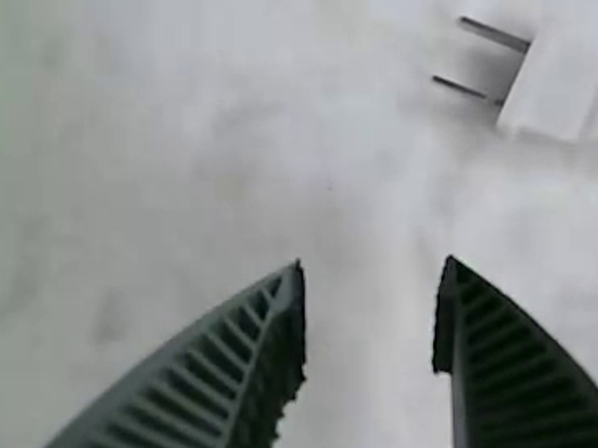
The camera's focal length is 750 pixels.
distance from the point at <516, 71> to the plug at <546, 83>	6 millimeters
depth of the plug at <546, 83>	131 millimeters
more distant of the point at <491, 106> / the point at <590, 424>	the point at <491, 106>
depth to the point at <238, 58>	142 millimeters
